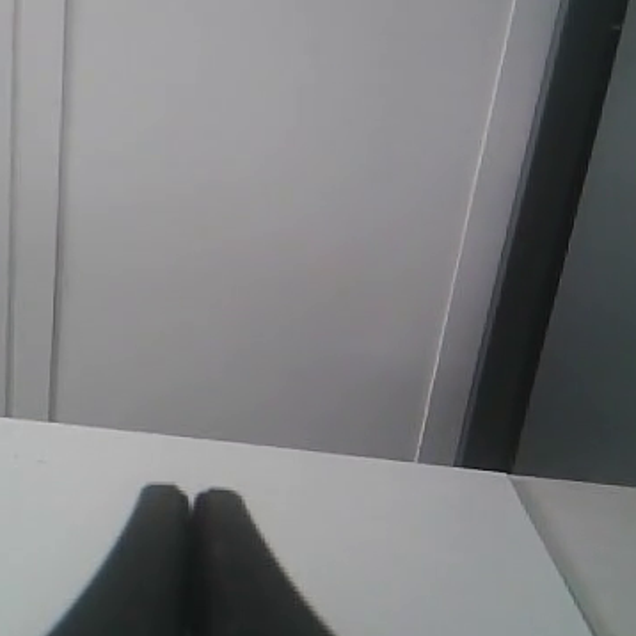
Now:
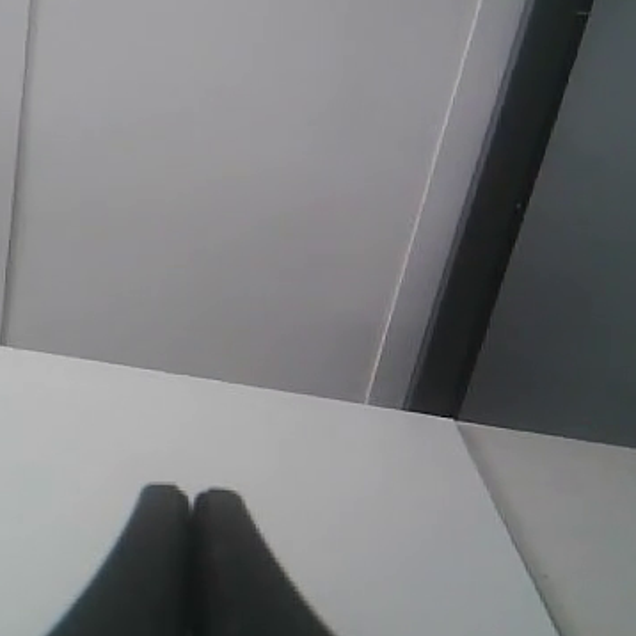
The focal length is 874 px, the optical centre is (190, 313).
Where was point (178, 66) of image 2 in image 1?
[207, 142]
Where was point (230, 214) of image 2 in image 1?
[266, 280]
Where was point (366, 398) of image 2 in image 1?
[416, 457]
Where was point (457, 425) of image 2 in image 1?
[510, 479]
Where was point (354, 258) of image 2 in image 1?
[393, 315]
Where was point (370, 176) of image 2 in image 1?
[403, 234]
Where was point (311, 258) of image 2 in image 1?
[351, 318]
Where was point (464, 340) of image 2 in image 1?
[512, 391]
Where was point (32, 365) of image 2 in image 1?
[82, 443]
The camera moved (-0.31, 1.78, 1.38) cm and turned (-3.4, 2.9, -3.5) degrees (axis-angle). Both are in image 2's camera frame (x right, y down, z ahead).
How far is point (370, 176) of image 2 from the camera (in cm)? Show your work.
Same point in image 1: (403, 234)
Lens distortion: small
Without the rotation = (403, 234) rotated by (3.4, -2.9, 3.5) degrees = (364, 194)
Disparity in y = 194 − 176 = 18 px
Pixels from centre = 194 − 313 = -119 px
Depth = (focal length × move down − pixels from centre × move ahead) / disparity = (874 × 1.78 − (-119) × 1.38) / 18 = (1555.72 − (-164.22)) / 18 = 1719.94 / 18 = 95.6 cm
